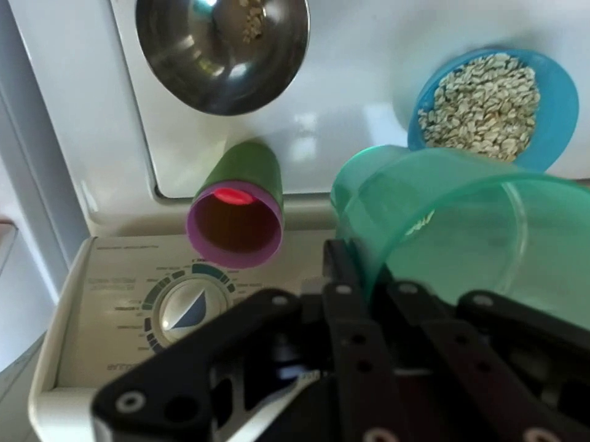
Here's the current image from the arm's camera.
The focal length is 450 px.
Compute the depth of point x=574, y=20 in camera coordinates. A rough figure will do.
356 mm

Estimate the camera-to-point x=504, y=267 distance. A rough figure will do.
208 mm

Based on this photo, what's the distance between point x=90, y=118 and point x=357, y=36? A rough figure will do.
254 mm

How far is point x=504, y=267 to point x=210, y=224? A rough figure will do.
232 mm

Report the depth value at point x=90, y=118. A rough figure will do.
414 mm

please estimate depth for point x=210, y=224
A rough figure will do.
372 mm

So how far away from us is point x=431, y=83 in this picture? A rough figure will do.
372 mm

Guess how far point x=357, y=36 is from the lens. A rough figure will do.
366 mm

